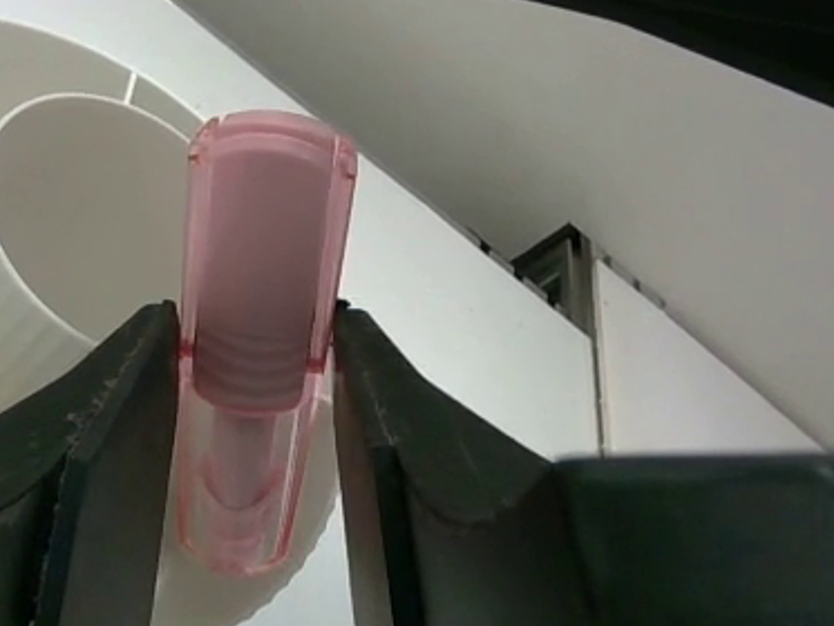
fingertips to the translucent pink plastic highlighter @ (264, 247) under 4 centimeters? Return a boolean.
True
